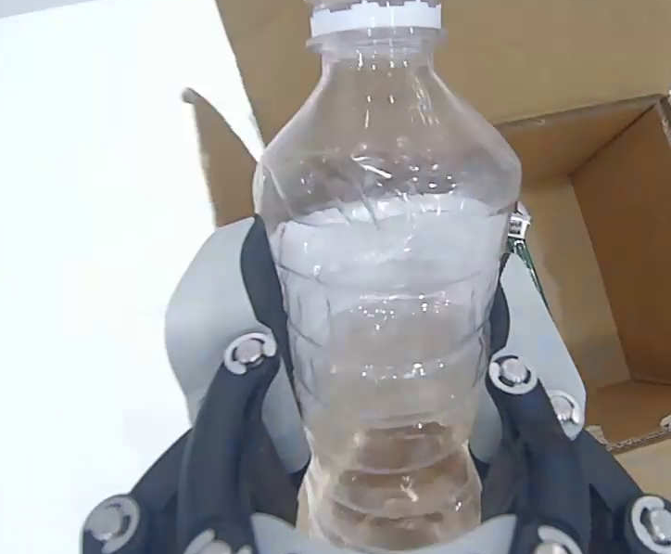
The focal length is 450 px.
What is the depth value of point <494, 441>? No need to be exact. 91 mm
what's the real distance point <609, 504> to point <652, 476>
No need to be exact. 250 mm
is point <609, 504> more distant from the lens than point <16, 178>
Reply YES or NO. NO
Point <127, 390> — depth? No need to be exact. 454 mm
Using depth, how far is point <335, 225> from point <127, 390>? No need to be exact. 428 mm
